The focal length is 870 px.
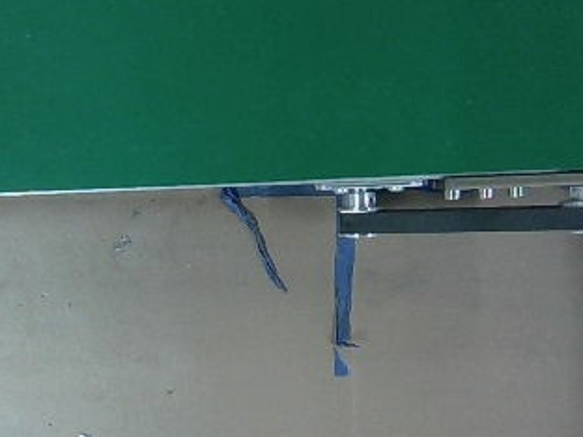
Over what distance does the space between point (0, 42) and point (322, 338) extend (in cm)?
22.2

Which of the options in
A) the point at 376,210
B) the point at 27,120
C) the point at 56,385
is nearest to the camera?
the point at 27,120

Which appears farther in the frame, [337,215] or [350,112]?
[337,215]

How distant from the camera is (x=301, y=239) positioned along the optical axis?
0.464 metres

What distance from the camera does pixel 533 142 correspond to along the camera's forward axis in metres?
0.397

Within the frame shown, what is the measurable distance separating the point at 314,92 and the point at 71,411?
0.714 feet

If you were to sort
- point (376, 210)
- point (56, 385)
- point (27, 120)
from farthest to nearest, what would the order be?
1. point (56, 385)
2. point (376, 210)
3. point (27, 120)

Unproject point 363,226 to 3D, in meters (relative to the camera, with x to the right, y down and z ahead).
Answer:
(0.034, 0.004, 0.419)

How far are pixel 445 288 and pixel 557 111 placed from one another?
117 millimetres

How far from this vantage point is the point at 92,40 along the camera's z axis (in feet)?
1.252

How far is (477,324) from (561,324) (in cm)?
4.4

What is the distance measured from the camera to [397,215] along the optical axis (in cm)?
41.5

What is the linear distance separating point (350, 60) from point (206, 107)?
2.61 inches

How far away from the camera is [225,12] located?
38.6cm

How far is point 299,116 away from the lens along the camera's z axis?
38.9 centimetres

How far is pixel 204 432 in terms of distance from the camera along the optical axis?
0.465 m

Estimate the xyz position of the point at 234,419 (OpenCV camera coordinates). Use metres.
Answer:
(-0.031, 0.109, 0.466)

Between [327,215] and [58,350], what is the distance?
0.530 feet

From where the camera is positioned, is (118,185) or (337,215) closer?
(118,185)

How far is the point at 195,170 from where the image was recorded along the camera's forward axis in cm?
38.6

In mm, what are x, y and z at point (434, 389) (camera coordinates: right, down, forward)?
(76, 92, 473)

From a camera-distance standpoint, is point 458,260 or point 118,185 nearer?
point 118,185

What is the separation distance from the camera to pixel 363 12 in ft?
1.281
